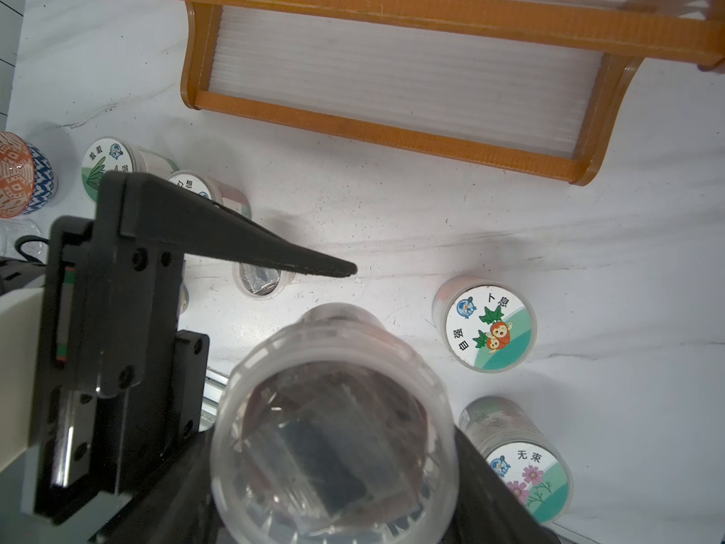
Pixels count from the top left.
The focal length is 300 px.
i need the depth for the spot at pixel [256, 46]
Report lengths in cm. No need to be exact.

Roughly 40 cm.

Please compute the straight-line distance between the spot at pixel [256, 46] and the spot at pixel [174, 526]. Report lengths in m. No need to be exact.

Around 0.48 m.

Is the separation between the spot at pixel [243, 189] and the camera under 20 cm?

No

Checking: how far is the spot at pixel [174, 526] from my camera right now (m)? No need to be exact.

0.06 m from the camera.

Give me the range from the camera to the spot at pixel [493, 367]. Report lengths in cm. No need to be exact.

Roughly 30 cm.

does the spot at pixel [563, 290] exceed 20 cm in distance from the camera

Yes

